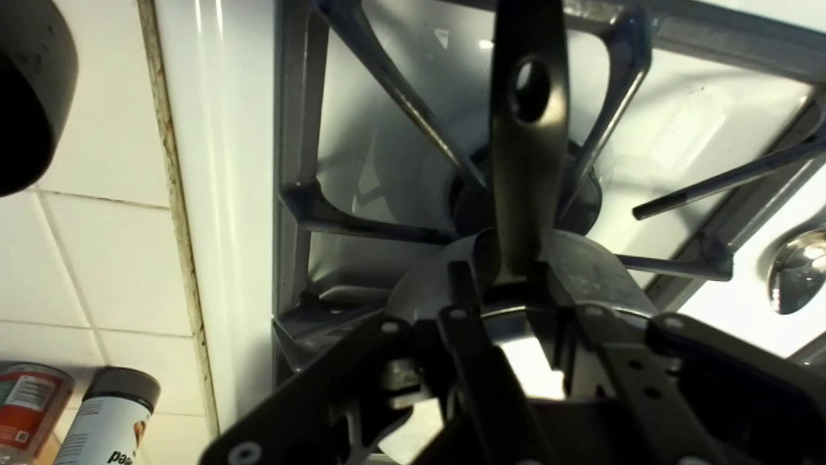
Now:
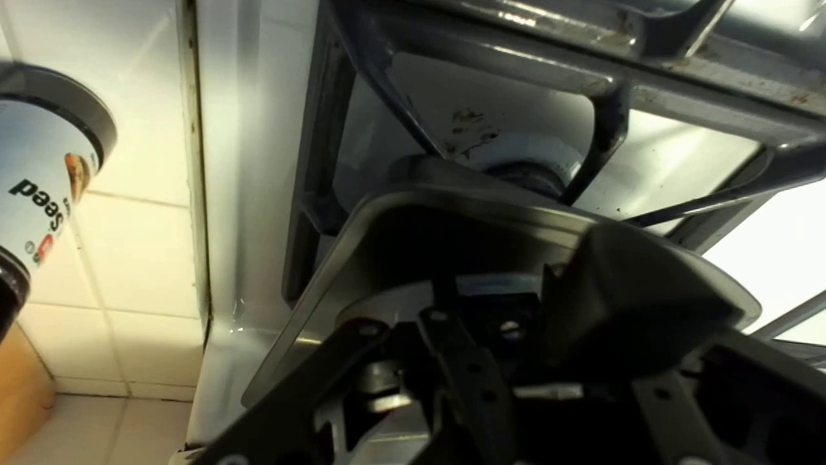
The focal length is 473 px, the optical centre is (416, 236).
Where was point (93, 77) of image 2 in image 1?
[147, 369]
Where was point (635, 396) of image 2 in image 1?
on the gripper
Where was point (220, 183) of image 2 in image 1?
[224, 402]
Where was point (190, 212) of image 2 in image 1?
[205, 419]
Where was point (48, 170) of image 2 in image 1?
[125, 439]
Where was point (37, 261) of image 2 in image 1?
out of view
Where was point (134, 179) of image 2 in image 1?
[170, 408]
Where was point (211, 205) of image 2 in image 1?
[220, 412]
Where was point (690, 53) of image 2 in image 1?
hidden
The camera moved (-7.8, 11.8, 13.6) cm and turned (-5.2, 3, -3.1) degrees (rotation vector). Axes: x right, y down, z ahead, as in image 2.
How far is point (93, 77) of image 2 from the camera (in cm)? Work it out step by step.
Same point in image 1: (147, 369)
Lens distortion: small
With the camera's turn undone = (147, 369) rotated by (5.2, -3, 3.1) degrees = (113, 312)
Disparity in y = 312 - 77 = 235 px
Pixels from centre = 312 - 236 = 76 px
Depth = (focal length * move down - pixels from centre * move ahead) / disparity = (473 * 11.8 - 76 * 13.6) / 235 = (5581.4 - 1033.6) / 235 = 4547.8 / 235 = 19.4 cm
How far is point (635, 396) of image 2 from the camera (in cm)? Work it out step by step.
Same point in image 1: it moves with the camera, so can't triangulate
Estimated depth ≈ 8.8 cm
